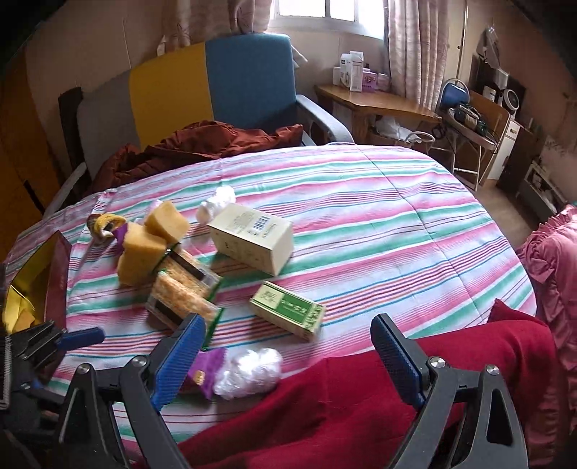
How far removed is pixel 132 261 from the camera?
0.228 meters

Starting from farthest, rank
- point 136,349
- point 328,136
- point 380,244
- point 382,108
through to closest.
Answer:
point 382,108
point 328,136
point 380,244
point 136,349

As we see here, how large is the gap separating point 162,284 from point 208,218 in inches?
4.90

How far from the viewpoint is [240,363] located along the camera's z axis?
0.172 m

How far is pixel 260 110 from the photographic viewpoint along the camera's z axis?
2.679ft

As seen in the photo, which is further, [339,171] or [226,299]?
[339,171]

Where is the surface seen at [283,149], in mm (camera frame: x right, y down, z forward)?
(-9, -237, 474)

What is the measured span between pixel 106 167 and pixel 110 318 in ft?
1.837

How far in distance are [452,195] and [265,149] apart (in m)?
0.482

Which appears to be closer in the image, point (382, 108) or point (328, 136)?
point (328, 136)

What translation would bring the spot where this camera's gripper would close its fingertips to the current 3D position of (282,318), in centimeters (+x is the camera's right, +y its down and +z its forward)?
(-0.6, 2.7, 7.5)

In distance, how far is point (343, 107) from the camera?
88.5 centimetres

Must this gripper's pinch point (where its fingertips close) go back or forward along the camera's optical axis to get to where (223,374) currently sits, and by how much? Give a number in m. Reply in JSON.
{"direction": "forward", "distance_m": 0.042}

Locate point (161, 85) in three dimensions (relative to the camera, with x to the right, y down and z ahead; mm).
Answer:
(-540, -713, 629)

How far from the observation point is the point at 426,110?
2.635ft

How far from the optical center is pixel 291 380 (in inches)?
6.09

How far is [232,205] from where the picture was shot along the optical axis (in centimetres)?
28.1

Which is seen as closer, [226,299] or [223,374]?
[223,374]

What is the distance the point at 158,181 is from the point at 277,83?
701mm

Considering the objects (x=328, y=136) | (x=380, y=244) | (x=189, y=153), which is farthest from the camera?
(x=328, y=136)

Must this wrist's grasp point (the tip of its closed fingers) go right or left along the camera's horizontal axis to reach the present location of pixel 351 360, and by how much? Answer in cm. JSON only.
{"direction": "right", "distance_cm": 4.7}

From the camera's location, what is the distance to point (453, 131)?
1048 mm

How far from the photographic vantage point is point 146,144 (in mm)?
778

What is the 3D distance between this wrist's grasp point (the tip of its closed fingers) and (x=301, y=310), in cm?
8.2

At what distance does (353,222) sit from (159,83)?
0.984 meters

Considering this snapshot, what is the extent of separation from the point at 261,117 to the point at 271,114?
1.63 inches

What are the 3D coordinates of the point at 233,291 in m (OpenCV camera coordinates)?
(-0.064, 0.047, 0.257)
